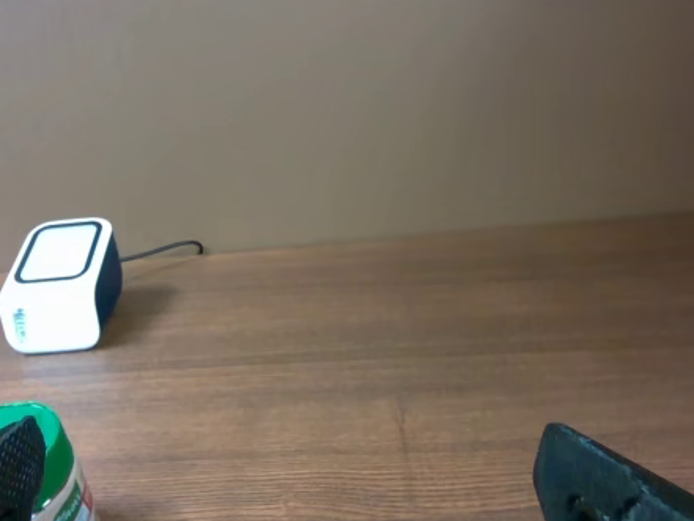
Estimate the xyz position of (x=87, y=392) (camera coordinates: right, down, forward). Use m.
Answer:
(-0.212, 0.108, 0.395)

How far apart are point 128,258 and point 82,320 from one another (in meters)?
0.20

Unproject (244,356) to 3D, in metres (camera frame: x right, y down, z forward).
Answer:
(-0.089, 0.083, 0.433)

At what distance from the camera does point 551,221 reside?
0.66 meters

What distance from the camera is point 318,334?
18.11 inches

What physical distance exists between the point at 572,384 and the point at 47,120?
0.57 metres

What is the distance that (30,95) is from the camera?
52.3 centimetres

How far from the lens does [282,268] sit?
58.7 centimetres

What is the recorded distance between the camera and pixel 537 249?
0.60 metres

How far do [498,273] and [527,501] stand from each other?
0.29 metres

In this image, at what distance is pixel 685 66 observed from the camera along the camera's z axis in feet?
1.93

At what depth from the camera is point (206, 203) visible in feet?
1.98

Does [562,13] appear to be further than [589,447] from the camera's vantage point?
Yes

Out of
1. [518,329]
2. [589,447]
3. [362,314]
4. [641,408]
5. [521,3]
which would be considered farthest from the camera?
[521,3]

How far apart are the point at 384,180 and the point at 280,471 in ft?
1.25

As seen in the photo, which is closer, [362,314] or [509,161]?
[362,314]

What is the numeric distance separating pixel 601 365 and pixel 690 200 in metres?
0.37

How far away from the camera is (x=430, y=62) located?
557mm

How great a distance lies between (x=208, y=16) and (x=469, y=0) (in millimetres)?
267

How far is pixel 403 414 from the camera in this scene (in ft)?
1.20

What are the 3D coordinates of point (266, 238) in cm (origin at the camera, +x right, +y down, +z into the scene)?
(-10.1, -2.8, 63.2)

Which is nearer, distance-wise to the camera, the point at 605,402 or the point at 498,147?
the point at 605,402

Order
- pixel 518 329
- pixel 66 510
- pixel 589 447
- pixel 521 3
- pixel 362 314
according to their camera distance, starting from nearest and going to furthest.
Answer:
pixel 589 447 < pixel 66 510 < pixel 518 329 < pixel 362 314 < pixel 521 3
